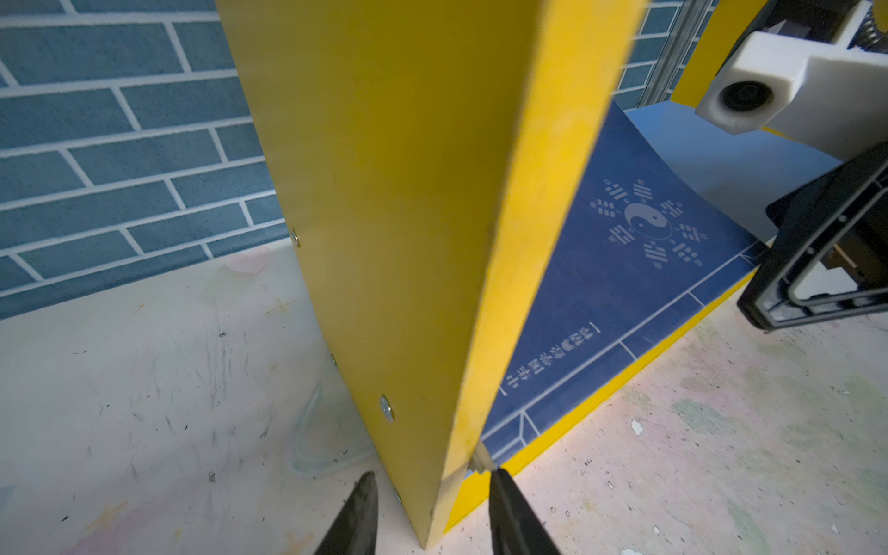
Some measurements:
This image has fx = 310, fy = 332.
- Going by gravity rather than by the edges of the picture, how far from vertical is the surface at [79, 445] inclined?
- 90 deg.
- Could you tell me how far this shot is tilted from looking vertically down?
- 47 deg.
